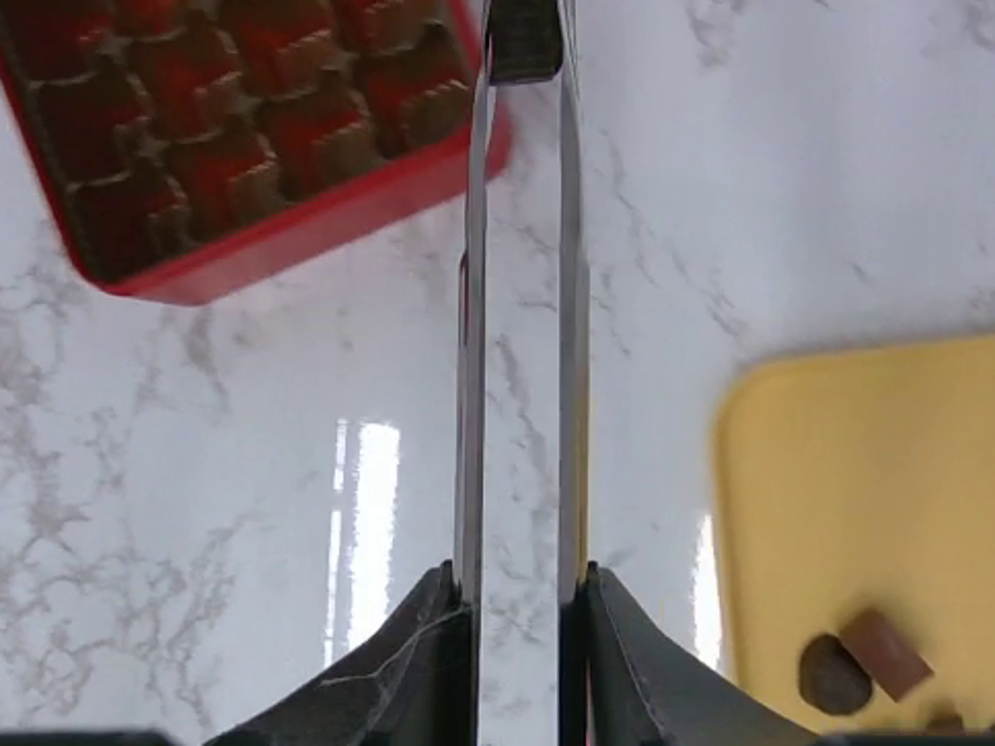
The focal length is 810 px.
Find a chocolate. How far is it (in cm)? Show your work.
Position in the image: (872, 638)
Endpoints: (853, 618), (913, 685)
Span in the image = √((913 − 853)² + (685 − 618)²) = 90 px
Real span ≈ 3.7 cm
Distance = focal length × real span ÷ span in the image = 810 × 3.7 ÷ 90 = 33.3 cm
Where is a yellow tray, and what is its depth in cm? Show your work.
Position in the image: (959, 488)
Endpoints: (951, 342), (951, 705)
Span in the image = 705 − 342 = 363 px
Real span ≈ 15.7 cm
Distance = focal length × real span ÷ span in the image = 810 × 15.7 ÷ 363 = 35.0 cm
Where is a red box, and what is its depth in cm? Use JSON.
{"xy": [196, 87], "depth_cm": 34.5}
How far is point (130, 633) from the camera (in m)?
0.40
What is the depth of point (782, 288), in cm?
34.1
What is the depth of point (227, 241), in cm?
31.1
